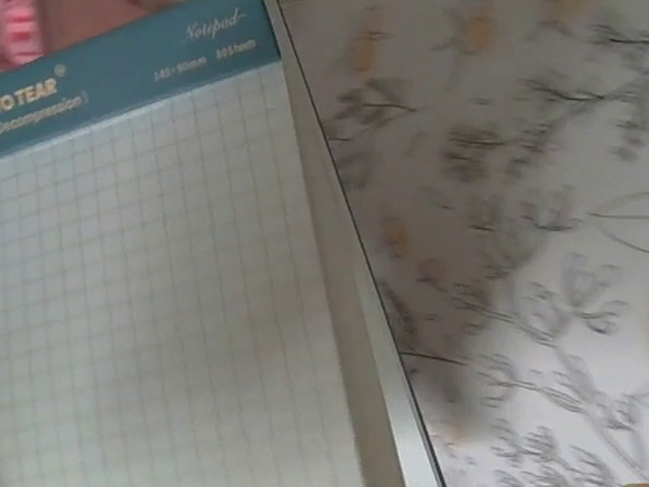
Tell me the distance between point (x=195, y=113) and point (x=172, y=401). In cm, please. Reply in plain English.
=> Going straight from point (x=195, y=113) to point (x=172, y=401) covers 5.7 cm.
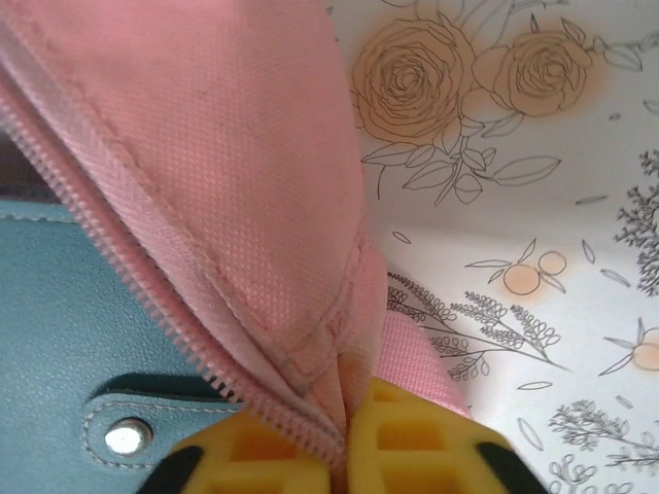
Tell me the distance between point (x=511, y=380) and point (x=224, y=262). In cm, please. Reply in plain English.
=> Going straight from point (x=511, y=380) to point (x=224, y=262) covers 12.2 cm.
